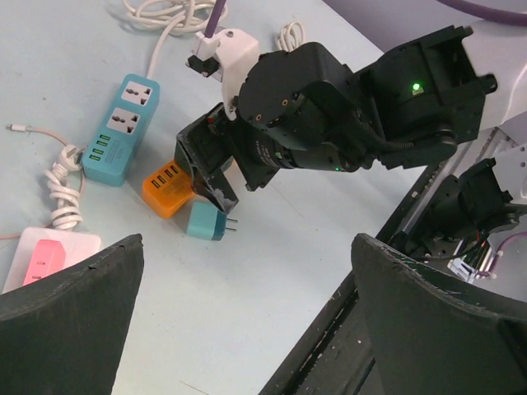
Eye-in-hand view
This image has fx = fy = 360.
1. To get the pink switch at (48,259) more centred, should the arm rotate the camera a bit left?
Yes
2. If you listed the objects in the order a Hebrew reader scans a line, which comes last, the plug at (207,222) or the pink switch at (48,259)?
The pink switch
